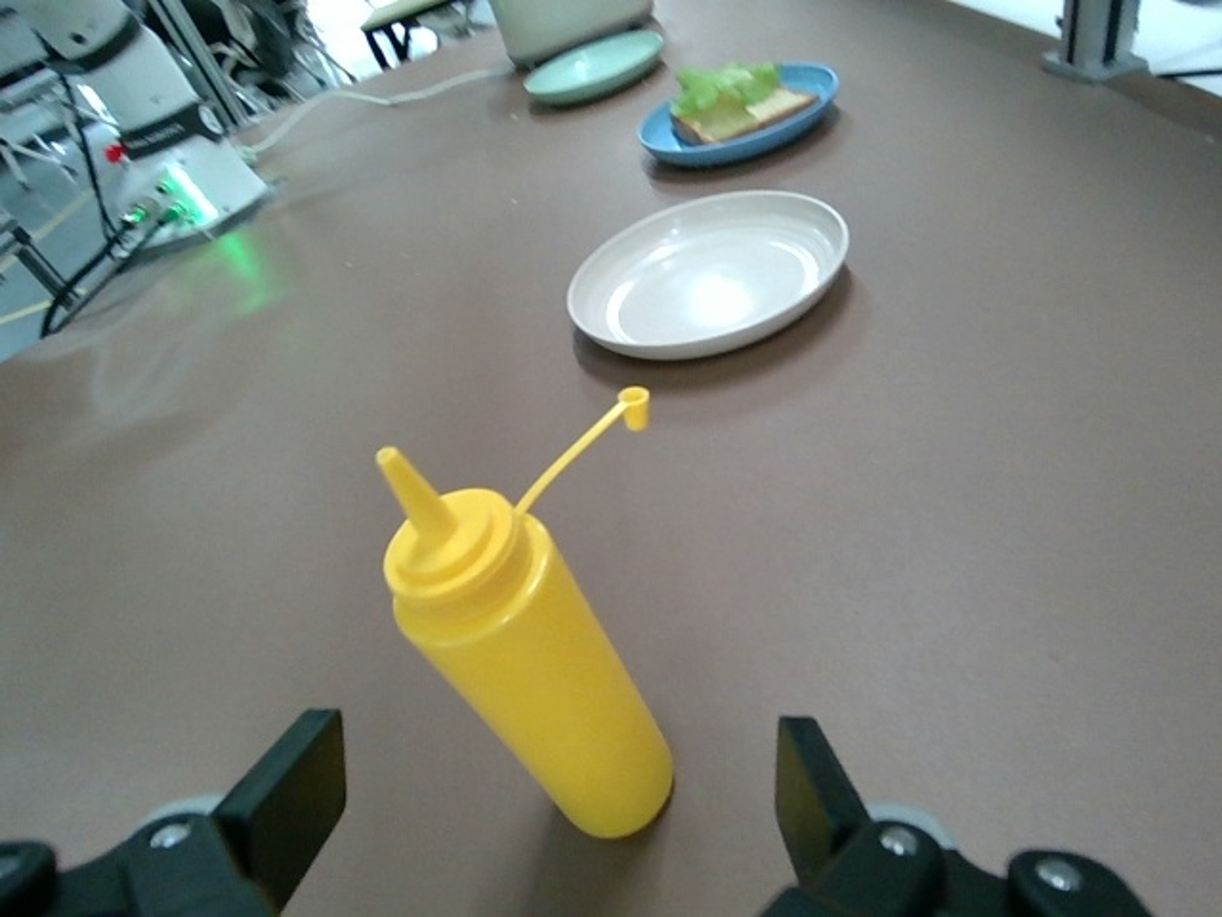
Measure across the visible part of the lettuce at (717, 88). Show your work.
True size ≈ 9.4 cm
Opposite edges: (682, 93), (779, 82)
Apparent size = sqrt((779 - 682)^2 + (93 - 82)^2) = 98 px
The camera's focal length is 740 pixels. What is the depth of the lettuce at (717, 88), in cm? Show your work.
Depth = focal length * true size / apparent size = 740 * 9.4 / 98 = 71.0 cm
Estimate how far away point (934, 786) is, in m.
0.256
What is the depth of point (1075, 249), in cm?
44.6
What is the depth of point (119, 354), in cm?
81.1
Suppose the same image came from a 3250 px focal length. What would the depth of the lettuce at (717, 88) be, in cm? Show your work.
Depth = focal length * true size / apparent size = 3250 * 9.4 / 98 = 311.7 cm
